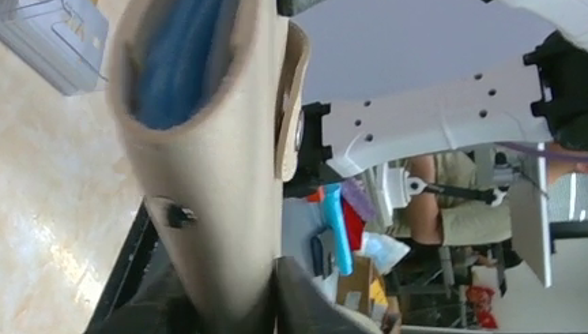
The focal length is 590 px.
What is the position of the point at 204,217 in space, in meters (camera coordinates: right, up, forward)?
(-0.014, -0.008, 0.087)

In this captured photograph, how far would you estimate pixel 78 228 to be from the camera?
42.7cm

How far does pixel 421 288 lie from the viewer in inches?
252.85

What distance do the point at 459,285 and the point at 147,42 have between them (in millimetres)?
6675

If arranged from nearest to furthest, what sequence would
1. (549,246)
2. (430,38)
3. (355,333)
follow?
1. (355,333)
2. (430,38)
3. (549,246)

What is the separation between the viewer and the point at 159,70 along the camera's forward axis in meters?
0.084

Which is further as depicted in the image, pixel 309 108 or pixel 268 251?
pixel 309 108

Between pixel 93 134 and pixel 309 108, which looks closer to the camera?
pixel 93 134

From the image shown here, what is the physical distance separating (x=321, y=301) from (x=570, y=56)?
44.8cm

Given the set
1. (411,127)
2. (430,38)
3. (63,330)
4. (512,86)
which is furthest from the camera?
(430,38)

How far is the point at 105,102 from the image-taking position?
0.478 metres

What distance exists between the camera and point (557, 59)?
0.495 meters

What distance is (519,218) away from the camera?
1271 mm

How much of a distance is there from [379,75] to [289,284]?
0.845 metres

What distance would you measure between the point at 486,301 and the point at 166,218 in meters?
6.340

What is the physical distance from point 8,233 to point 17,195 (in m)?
0.026

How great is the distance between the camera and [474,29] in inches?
33.98

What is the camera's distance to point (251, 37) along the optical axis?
8.5 centimetres

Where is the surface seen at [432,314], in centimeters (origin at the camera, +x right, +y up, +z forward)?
(143.7, -155.5, 630.0)

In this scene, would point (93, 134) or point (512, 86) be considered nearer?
point (93, 134)

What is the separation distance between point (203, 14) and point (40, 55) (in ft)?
1.099

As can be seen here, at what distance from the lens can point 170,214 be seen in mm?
86

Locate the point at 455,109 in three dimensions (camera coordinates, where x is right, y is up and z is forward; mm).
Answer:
(139, 49, 535)
